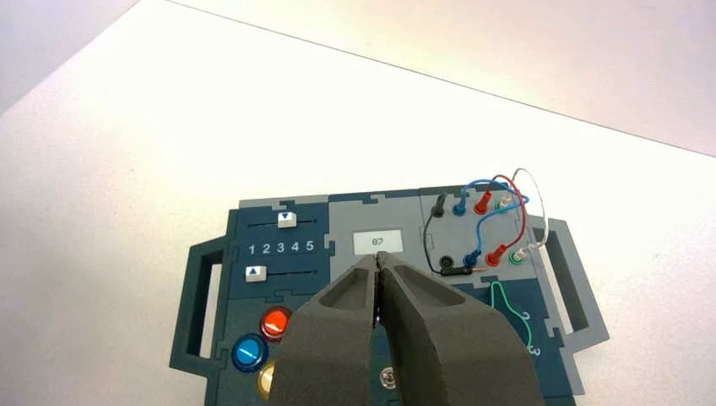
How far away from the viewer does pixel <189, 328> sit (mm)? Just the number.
330
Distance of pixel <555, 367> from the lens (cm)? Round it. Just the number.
30
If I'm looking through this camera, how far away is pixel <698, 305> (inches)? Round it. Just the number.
15
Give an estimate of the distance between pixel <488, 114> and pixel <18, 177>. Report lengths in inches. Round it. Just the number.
28
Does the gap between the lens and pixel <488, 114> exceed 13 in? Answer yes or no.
yes
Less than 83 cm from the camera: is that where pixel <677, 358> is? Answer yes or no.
yes
